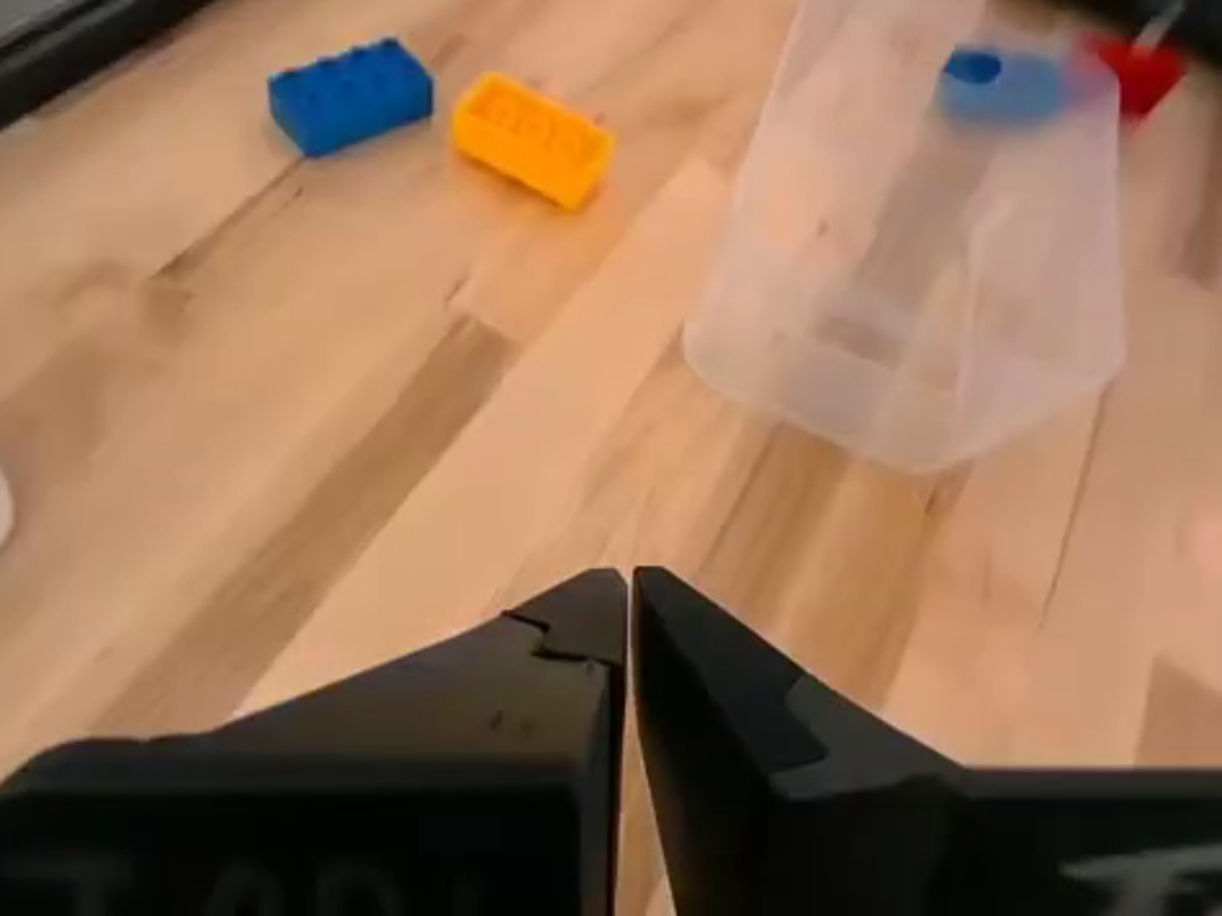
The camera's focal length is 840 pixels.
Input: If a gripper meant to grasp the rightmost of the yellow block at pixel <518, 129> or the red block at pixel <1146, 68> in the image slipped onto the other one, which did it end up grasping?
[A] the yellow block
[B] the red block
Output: [A] the yellow block
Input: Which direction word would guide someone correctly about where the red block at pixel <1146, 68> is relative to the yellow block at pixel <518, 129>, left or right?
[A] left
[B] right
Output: [B] right
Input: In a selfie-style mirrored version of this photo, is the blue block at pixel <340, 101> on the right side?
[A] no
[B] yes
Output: [B] yes
